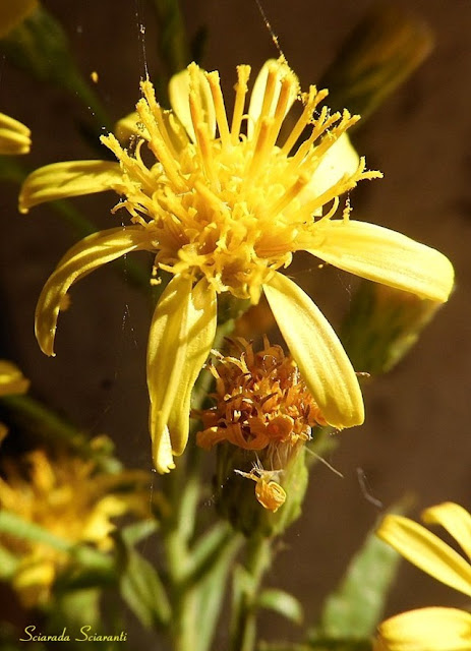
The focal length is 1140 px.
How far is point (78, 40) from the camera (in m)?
0.075
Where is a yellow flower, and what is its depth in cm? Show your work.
Location: (233, 231)
Opposite edges: (105, 136), (361, 396)
Apparent size = √((361 - 105)² + (396 - 136)²) = 365 px
True size ≈ 1.6 cm
Depth = focal length · true size / apparent size = 1140 · 1.6 / 365 = 5.0 cm
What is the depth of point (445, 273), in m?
0.051
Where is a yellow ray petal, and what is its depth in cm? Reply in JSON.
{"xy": [168, 363], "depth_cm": 4.8}
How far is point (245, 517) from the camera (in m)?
0.054
